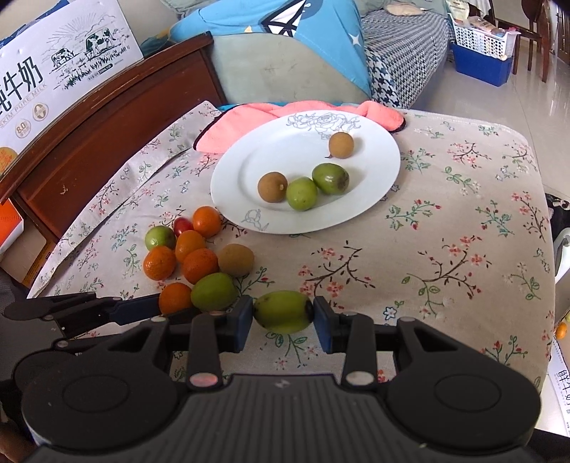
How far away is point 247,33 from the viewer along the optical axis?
37.4 cm

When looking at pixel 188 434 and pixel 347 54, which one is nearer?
pixel 188 434

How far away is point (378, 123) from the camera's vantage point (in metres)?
0.293

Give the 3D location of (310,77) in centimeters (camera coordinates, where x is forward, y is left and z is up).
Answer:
(39.5, -5.1, 27.9)

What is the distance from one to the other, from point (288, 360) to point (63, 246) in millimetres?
381

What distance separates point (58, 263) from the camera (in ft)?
0.967

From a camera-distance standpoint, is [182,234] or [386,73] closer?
[182,234]

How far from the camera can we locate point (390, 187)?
216 millimetres

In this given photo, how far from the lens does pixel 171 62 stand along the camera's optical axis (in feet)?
1.240

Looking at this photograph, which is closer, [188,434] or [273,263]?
[188,434]

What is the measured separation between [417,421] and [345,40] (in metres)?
0.439

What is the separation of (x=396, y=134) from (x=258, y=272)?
0.243m

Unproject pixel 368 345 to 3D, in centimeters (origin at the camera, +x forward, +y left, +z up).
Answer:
(7.2, -2.6, -3.2)

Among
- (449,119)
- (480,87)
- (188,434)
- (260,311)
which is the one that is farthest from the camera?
(480,87)

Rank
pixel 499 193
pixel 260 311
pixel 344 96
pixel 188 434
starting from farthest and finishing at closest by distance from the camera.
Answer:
pixel 344 96 → pixel 499 193 → pixel 260 311 → pixel 188 434

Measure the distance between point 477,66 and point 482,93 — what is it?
25.3 centimetres

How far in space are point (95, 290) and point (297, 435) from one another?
1.024 feet

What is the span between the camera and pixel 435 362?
0.187 feet

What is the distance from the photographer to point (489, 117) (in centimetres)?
81.8

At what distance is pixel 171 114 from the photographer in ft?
1.439

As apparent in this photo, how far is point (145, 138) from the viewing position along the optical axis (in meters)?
0.412

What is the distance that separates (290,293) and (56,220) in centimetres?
42.0

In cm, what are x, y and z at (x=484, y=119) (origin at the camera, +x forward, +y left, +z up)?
(81.4, -89.0, 52.4)
